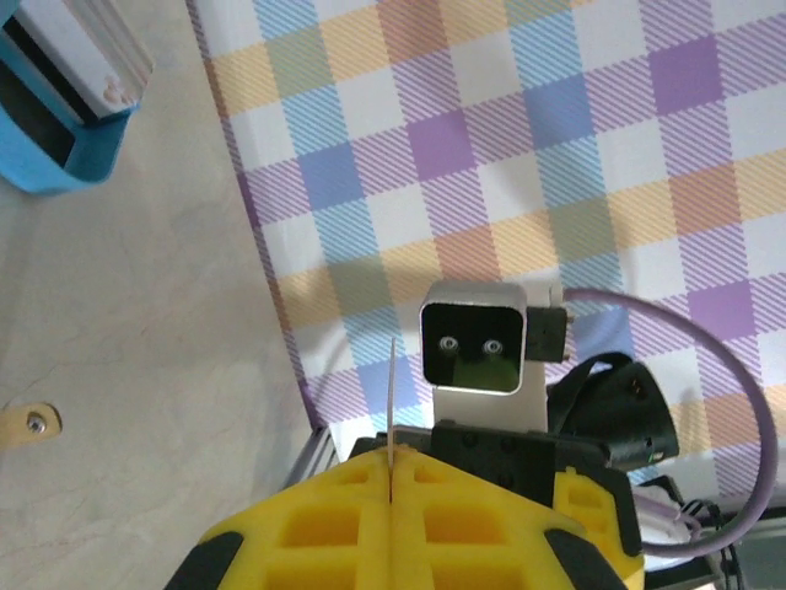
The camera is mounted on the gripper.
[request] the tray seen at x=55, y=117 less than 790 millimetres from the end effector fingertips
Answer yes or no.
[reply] Yes
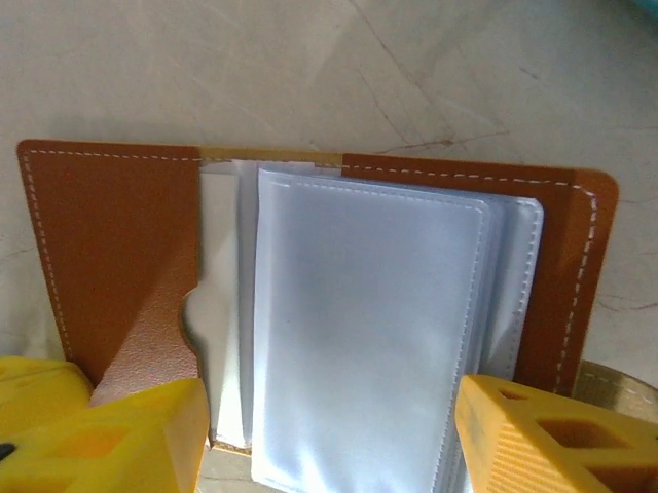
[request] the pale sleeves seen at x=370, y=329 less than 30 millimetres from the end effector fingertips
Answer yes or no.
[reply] Yes
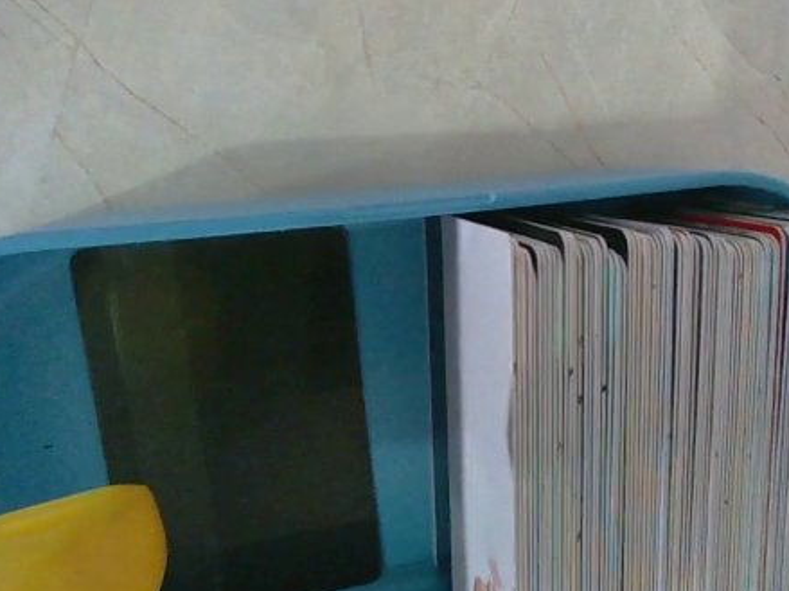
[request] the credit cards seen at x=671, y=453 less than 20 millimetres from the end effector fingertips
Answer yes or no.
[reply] No
